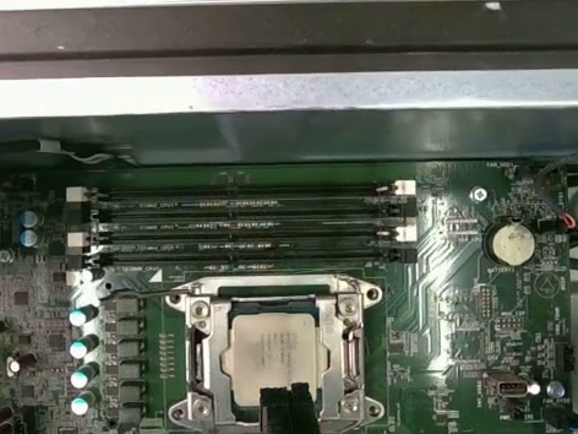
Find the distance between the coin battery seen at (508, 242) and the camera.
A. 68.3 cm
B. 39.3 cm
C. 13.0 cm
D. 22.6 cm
D. 22.6 cm
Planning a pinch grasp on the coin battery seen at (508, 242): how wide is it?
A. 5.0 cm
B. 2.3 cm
B. 2.3 cm
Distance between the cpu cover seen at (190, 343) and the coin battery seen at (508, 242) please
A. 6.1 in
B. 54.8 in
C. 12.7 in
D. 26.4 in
A. 6.1 in
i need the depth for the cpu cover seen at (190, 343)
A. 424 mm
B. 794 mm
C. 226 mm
C. 226 mm
